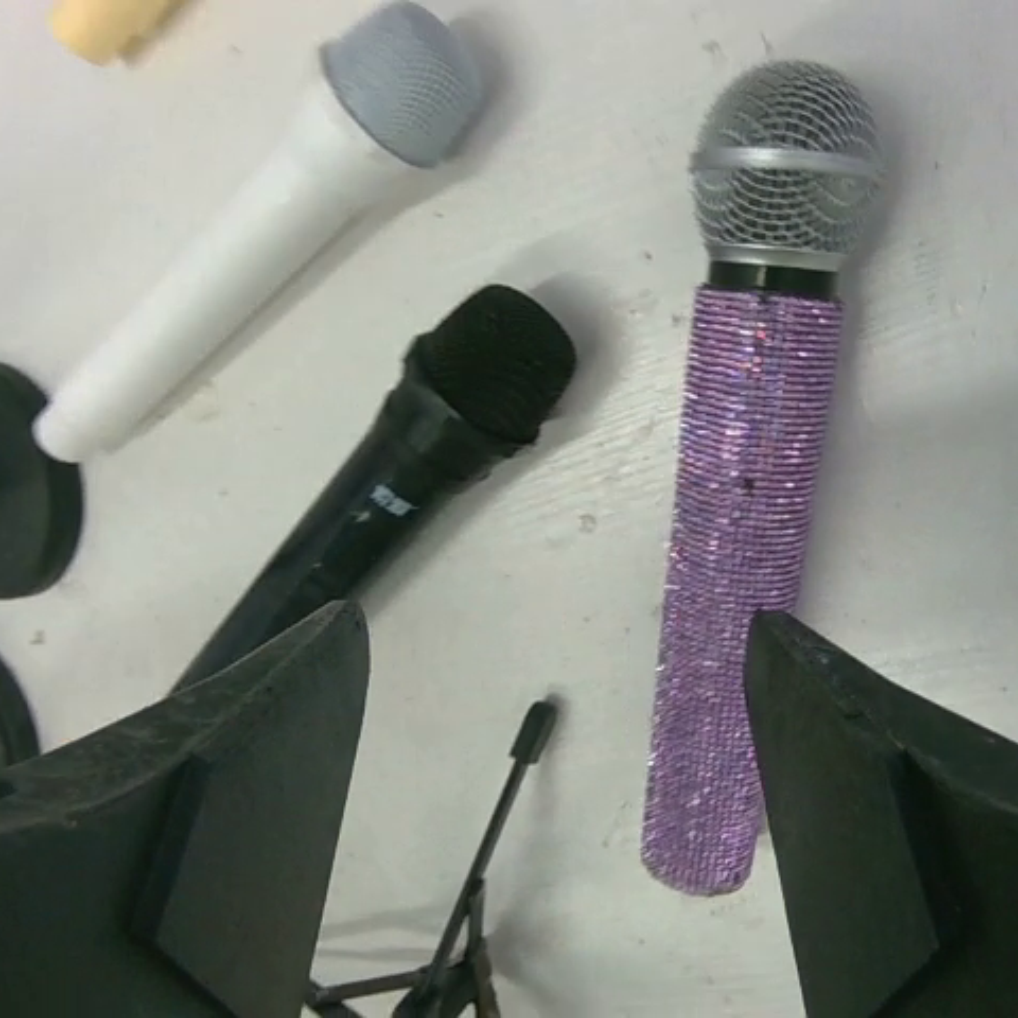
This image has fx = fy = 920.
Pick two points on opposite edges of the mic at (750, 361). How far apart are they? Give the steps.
Physical size ~ 23.9 cm
Endpoints: (655, 874), (806, 63)
Size in the image = sqrt((806 - 655)**2 + (874 - 63)**2) = 825 px
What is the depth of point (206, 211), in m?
0.355
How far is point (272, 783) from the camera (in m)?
0.101
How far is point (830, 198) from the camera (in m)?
0.229
